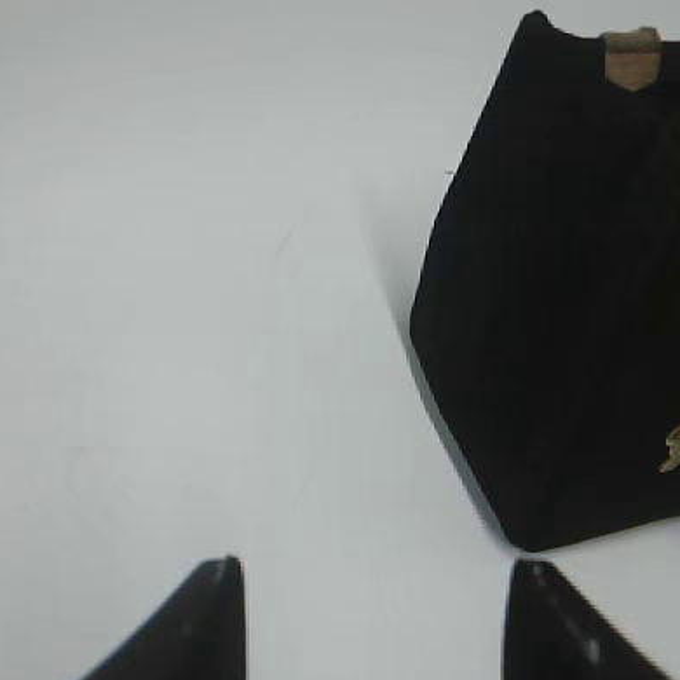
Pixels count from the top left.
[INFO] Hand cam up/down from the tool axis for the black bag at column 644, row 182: up
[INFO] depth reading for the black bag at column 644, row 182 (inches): 11
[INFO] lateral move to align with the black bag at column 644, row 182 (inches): right 4
